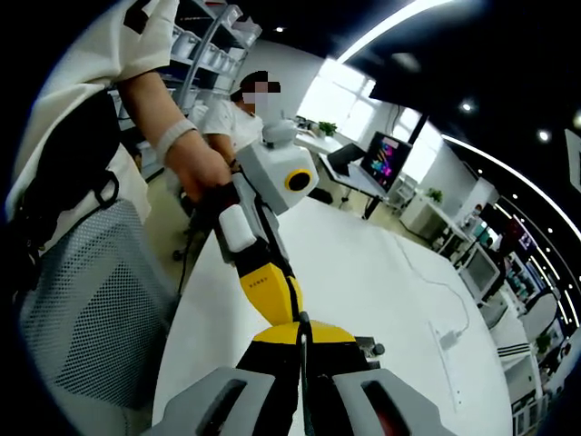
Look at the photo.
1. Going by depth from the camera, is pixel <195, 379> the nearer one relative to pixel <428, 265>?
yep
2. Does pixel <330, 323> fall at a range of less than 60 centimeters from the camera?
yep
3. Depth reading at pixel <449, 308>?
50.4 centimeters
4. Could you estimate how far pixel <178, 370> is from the camera?
14.7 centimeters
5. Which is the closer of the two, pixel <203, 303> or pixel <387, 157>?
pixel <203, 303>
